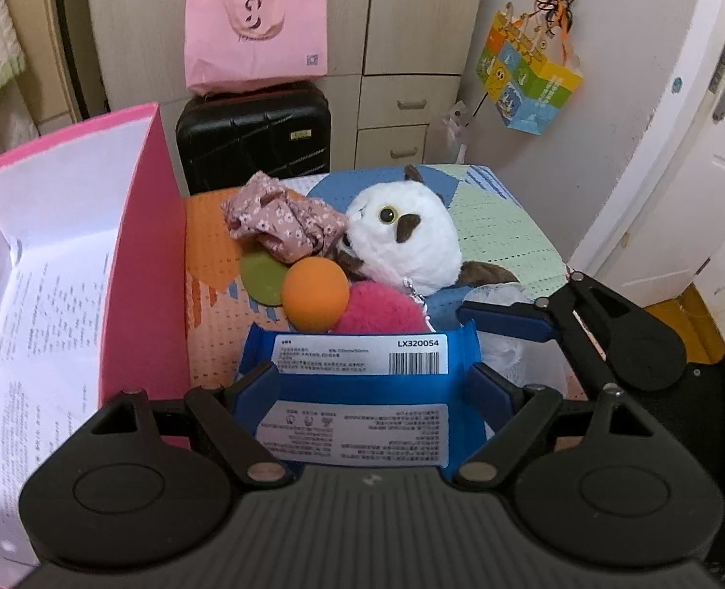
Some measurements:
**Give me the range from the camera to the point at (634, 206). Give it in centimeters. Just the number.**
62.5

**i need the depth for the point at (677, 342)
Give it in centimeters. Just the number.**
11.9

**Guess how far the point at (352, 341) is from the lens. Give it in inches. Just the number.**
7.1

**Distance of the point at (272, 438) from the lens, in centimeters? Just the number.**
16.0

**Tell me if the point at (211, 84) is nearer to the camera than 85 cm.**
yes

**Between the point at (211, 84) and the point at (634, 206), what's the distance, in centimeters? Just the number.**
97.2

